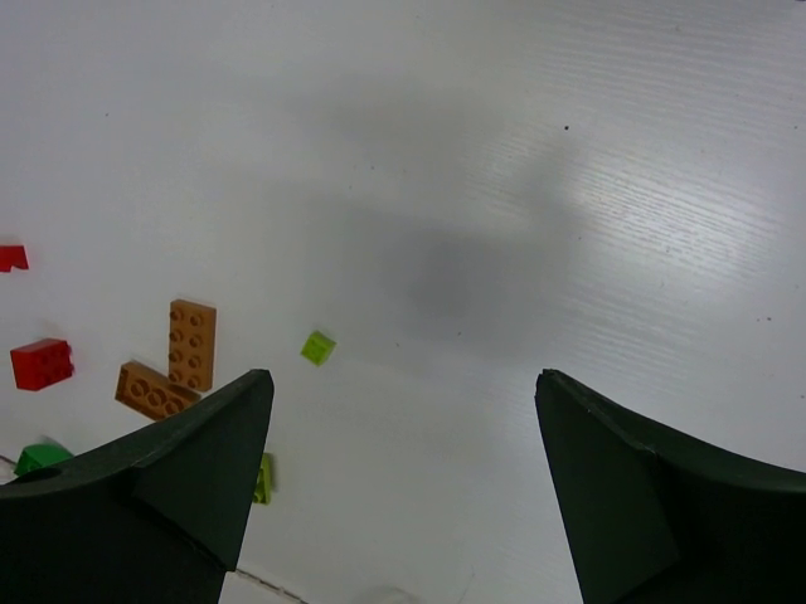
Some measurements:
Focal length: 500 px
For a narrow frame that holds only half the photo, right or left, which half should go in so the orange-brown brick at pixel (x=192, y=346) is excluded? Right
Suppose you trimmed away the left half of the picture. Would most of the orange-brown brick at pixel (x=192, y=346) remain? No
